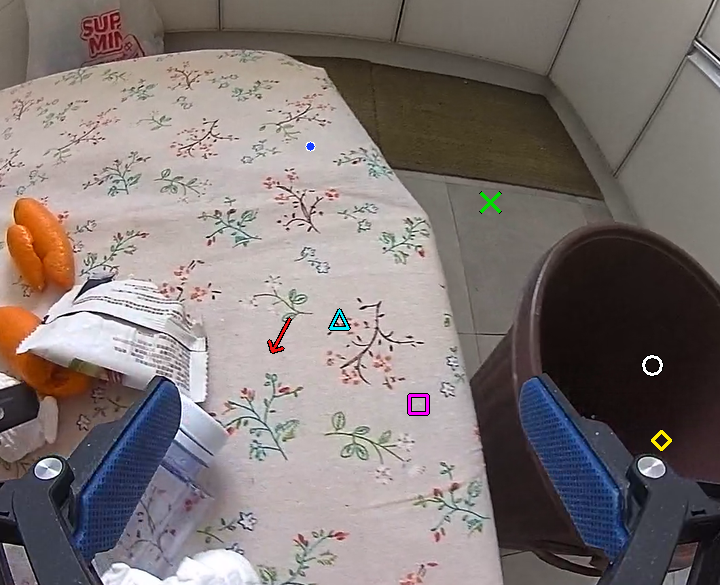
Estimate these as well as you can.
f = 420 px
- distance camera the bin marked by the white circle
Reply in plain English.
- About 34.1 centimeters from the camera.
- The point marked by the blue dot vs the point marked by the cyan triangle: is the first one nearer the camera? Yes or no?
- no
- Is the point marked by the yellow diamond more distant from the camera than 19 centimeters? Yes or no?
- yes
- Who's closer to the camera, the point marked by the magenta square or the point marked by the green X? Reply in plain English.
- The point marked by the magenta square is nearer the lens.
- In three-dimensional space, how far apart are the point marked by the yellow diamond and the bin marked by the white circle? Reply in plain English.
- I'd say 8.0 centimeters.
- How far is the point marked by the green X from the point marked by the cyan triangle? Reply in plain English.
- 55.0 centimeters or so.
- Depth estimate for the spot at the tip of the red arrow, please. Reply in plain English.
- It's 22.5 centimeters away.
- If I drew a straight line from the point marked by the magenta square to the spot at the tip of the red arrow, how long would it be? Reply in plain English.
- I get 8.5 centimeters.
